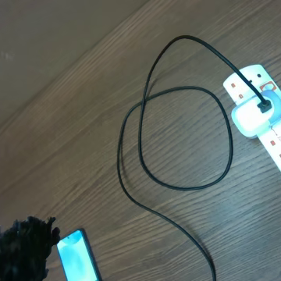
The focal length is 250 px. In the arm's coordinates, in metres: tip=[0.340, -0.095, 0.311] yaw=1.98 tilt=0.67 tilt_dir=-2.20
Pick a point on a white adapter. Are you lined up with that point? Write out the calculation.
White adapter: pixel (249, 117)
Where the gripper would land if it went straight down: (254, 189)
Offset right in the picture ~ 0.002 m
Offset up in the picture ~ 0.102 m
Picture right, in the arm's axes = (cos(yaw), sin(yaw)) = (cos(1.98), sin(1.98)) = (-0.398, 0.917)
Picture up, in the arm's axes = (-sin(yaw), cos(yaw)) = (-0.917, -0.398)
Move = offset right * picture right + offset up * picture up = 0.002 * (-0.398, 0.917) + 0.102 * (-0.917, -0.398) = (-0.094, -0.039) m
Goal = tip + move = (0.340, -0.095) + (-0.094, -0.039) = (0.246, -0.134) m
Length of the move = sqrt((-0.094)**2 + (-0.039)**2) = 0.102 m
Lined up (within 0.02 m)? 0.102 >= 0.02, so no
